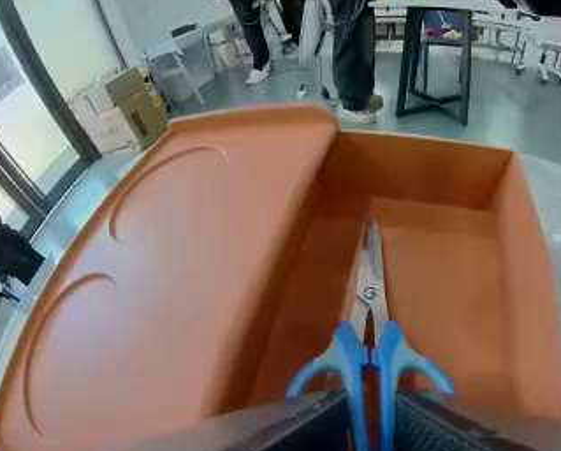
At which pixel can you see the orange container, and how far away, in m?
(160, 273), 0.122 m

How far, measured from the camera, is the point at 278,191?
0.436ft

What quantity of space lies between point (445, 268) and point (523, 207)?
58 mm

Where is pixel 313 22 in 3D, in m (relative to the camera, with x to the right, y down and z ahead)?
(0.117, -1.185, 1.398)

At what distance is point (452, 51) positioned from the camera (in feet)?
7.886

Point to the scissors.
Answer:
(371, 376)

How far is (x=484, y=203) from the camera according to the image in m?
0.147

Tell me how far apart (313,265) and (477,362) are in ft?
0.359

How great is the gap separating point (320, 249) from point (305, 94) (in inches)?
95.82

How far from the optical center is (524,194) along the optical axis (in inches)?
3.94

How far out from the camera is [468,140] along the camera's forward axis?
4.269ft

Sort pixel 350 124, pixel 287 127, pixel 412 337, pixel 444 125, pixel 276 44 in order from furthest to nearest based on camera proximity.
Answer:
pixel 276 44, pixel 350 124, pixel 444 125, pixel 287 127, pixel 412 337

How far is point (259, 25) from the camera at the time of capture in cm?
263.6

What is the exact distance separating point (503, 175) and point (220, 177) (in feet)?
0.569

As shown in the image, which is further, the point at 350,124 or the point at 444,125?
the point at 350,124

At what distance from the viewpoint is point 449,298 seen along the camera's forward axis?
4.79 inches

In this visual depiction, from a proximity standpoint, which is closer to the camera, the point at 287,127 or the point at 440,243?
the point at 440,243

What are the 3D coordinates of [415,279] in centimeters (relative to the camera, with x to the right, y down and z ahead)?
(7.7, 3.0, 13.7)

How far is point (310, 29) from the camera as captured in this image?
144.2 cm
